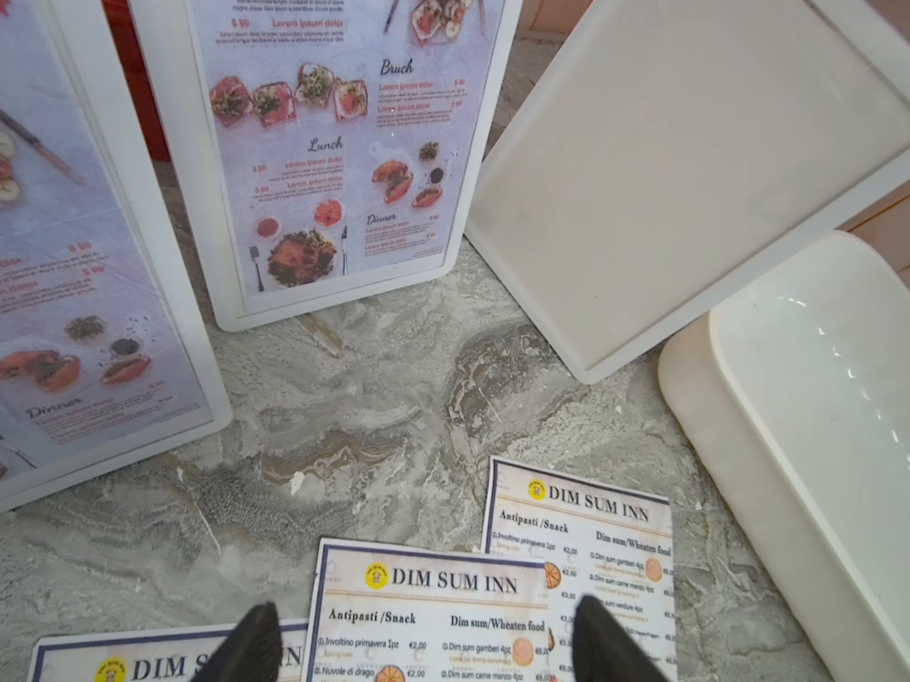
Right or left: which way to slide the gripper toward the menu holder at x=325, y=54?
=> left
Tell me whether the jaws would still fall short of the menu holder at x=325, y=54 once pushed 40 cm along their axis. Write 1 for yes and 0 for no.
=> 0
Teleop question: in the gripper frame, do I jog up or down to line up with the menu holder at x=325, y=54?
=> up
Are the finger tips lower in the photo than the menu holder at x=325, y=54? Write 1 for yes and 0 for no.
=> 1
